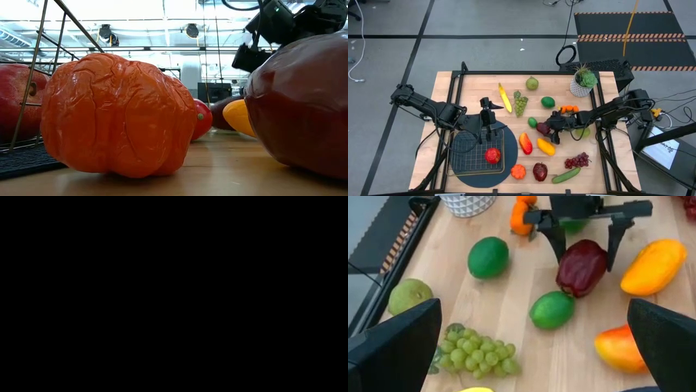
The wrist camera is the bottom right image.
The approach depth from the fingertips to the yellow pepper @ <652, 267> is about 9 in.
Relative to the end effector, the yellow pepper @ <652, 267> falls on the right.
